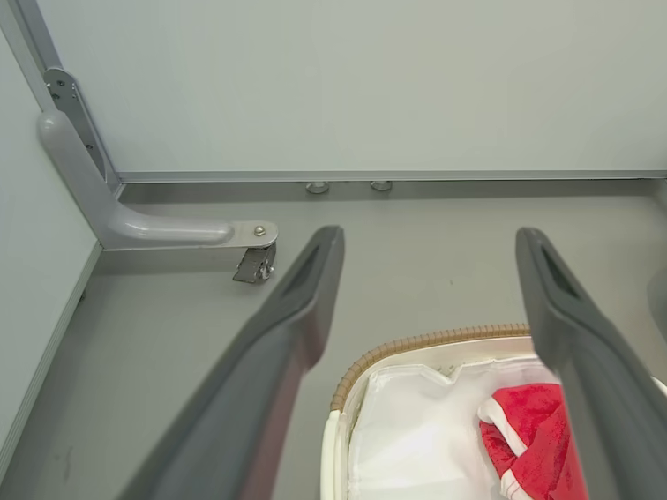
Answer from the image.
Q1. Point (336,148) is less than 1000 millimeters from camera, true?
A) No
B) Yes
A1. B) Yes

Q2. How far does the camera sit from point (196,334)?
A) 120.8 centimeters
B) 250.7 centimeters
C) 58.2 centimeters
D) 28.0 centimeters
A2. C) 58.2 centimeters

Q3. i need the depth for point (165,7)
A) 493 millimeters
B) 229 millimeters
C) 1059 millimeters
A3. A) 493 millimeters

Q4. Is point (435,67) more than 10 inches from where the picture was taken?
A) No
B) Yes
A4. B) Yes

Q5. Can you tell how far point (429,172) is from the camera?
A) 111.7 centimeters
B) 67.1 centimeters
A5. B) 67.1 centimeters

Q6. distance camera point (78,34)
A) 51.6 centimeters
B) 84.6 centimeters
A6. A) 51.6 centimeters

